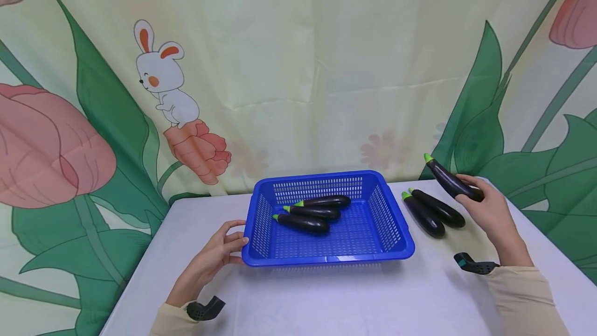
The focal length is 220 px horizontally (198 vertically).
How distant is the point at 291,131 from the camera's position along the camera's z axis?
60.4 cm

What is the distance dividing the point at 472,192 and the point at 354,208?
0.900ft

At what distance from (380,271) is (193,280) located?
391mm

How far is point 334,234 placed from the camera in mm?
572

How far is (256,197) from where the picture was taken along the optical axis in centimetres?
57.7

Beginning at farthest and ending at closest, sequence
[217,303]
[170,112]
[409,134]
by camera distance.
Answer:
1. [409,134]
2. [170,112]
3. [217,303]

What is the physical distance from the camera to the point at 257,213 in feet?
1.814

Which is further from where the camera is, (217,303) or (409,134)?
(409,134)

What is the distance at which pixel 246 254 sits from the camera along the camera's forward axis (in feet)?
1.475

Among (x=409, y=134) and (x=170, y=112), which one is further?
(x=409, y=134)

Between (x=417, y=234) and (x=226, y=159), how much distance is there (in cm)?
58.0

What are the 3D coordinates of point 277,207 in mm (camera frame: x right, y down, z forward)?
(-53, 128, 647)

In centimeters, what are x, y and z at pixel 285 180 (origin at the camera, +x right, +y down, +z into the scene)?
(-2.9, 3.9, 62.9)

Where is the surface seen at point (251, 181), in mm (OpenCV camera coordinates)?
(-150, 49, 738)

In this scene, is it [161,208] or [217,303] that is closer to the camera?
[217,303]

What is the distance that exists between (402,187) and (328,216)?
0.885 feet

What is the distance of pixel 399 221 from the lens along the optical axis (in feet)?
1.527

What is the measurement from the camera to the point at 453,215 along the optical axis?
0.546 meters

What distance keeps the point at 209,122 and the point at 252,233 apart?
345 millimetres

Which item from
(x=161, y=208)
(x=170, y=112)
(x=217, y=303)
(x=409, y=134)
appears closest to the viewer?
(x=217, y=303)

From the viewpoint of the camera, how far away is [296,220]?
0.605 metres

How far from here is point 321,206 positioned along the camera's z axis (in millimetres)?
625

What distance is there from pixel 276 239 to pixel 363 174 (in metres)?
0.306
